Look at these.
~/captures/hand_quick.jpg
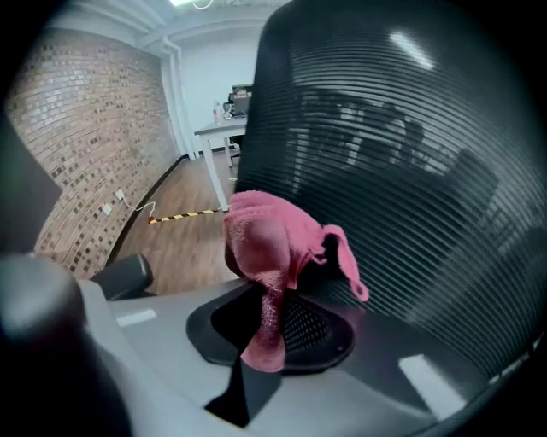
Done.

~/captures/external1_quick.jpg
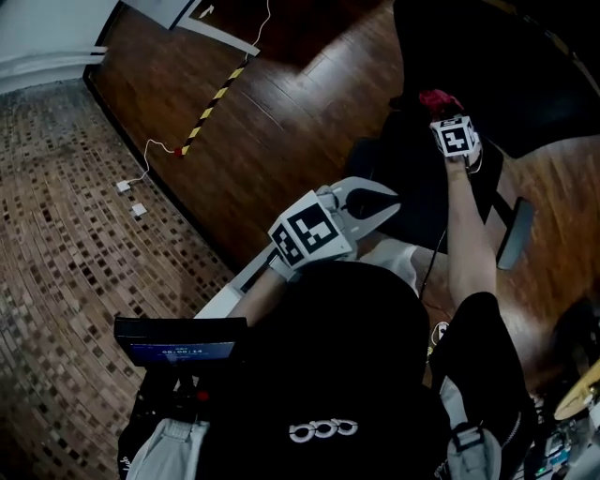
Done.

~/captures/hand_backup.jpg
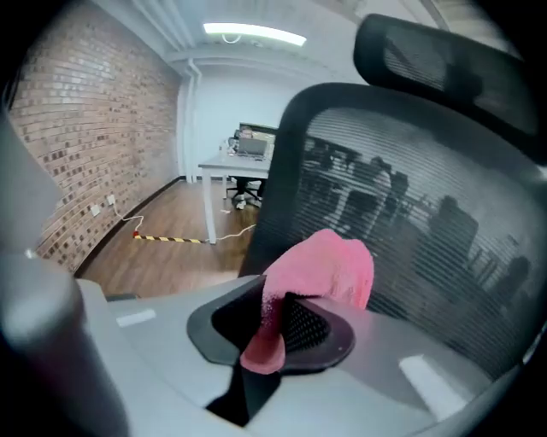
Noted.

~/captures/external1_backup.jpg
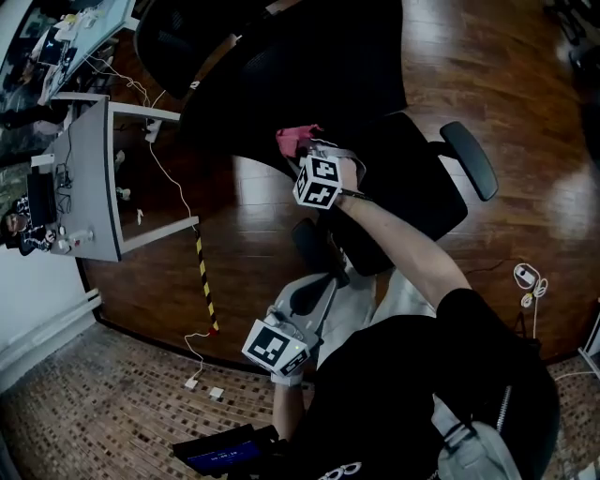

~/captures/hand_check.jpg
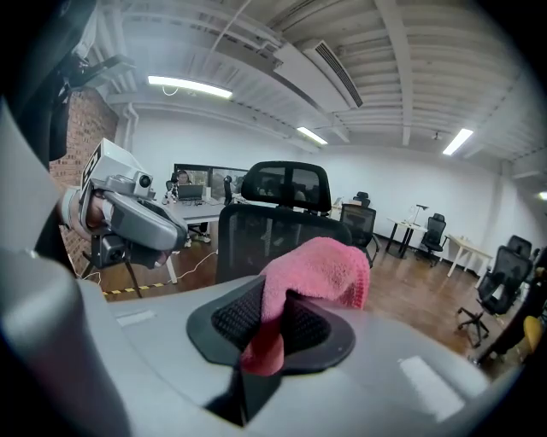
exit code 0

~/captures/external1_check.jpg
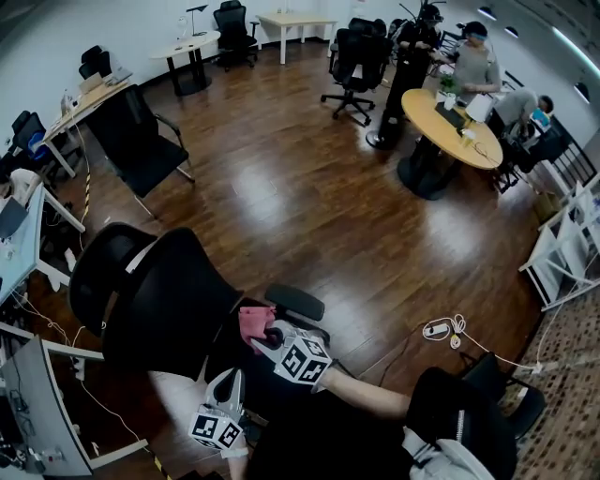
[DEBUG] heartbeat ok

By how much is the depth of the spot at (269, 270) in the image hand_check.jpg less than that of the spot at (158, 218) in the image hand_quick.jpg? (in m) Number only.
1.046
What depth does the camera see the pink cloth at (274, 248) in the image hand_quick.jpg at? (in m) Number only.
0.091
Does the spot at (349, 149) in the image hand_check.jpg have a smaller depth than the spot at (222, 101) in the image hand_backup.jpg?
no
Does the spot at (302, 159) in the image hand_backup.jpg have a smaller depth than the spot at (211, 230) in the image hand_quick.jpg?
yes
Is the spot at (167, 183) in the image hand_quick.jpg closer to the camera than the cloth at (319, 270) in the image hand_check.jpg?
no
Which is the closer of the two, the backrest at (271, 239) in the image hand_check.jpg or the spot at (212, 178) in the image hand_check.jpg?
backrest at (271, 239) in the image hand_check.jpg
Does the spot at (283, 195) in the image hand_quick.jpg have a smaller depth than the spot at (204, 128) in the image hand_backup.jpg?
yes
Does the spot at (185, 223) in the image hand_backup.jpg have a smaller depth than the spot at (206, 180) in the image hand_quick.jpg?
yes
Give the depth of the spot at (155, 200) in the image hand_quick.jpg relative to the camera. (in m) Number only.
1.394
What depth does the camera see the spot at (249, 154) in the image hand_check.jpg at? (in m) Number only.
3.422
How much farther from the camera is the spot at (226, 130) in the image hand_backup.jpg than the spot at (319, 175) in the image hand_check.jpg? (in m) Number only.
1.913
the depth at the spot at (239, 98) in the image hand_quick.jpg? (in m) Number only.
1.121
